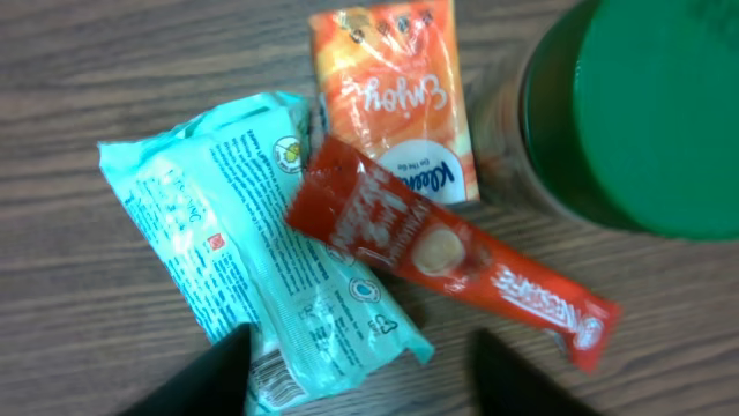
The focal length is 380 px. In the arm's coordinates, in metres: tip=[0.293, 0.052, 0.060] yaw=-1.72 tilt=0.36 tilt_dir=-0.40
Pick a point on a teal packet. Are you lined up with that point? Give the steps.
Teal packet: pixel (203, 179)
Where the gripper would land: (354, 288)
Error right in the image ~ -0.054 m
Error up in the image ~ 0.040 m
Image right, in the arm's axes = (cos(yaw), sin(yaw)) = (cos(-1.72), sin(-1.72)) = (-0.149, -0.989)
Image up, in the arm's axes = (-sin(yaw), cos(yaw)) = (0.989, -0.149)
Move = error right * image right + error up * image up = -0.054 * (-0.149, -0.989) + 0.040 * (0.989, -0.149) = (0.048, 0.047) m
Goal = tip + move = (0.293, 0.052) + (0.048, 0.047) = (0.341, 0.099) m
Distance to move = sqrt(0.048**2 + 0.047**2) = 0.067 m
Lined up (within 0.02 m)? 0.067 >= 0.02, so no
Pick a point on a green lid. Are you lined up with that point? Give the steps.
Green lid: pixel (632, 86)
Where the gripper would land: (354, 288)
Error right in the image ~ 0.058 m
Error up in the image ~ 0.062 m
Image right, in the arm's axes = (cos(yaw), sin(yaw)) = (cos(-1.72), sin(-1.72)) = (-0.149, -0.989)
Image up, in the arm's axes = (-sin(yaw), cos(yaw)) = (0.989, -0.149)
Move = error right * image right + error up * image up = 0.058 * (-0.149, -0.989) + 0.062 * (0.989, -0.149) = (0.053, -0.067) m
Goal = tip + move = (0.293, 0.052) + (0.053, -0.067) = (0.346, -0.015) m
Distance to move = sqrt(0.053**2 + (-0.067)**2) = 0.085 m
Lined up (within 0.02 m)? 0.085 >= 0.02, so no
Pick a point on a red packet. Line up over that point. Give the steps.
Red packet: pixel (355, 208)
Where the gripper would land: (354, 288)
Error right in the image ~ -0.001 m
Error up in the image ~ 0.032 m
Image right, in the arm's axes = (cos(yaw), sin(yaw)) = (cos(-1.72), sin(-1.72)) = (-0.149, -0.989)
Image up, in the arm's axes = (-sin(yaw), cos(yaw)) = (0.989, -0.149)
Move = error right * image right + error up * image up = -0.001 * (-0.149, -0.989) + 0.032 * (0.989, -0.149) = (0.032, -0.004) m
Goal = tip + move = (0.293, 0.052) + (0.032, -0.004) = (0.325, 0.048) m
Distance to move = sqrt(0.032**2 + (-0.004)**2) = 0.032 m
Already lined up (within 0.02 m)? 0.032 >= 0.02, so no
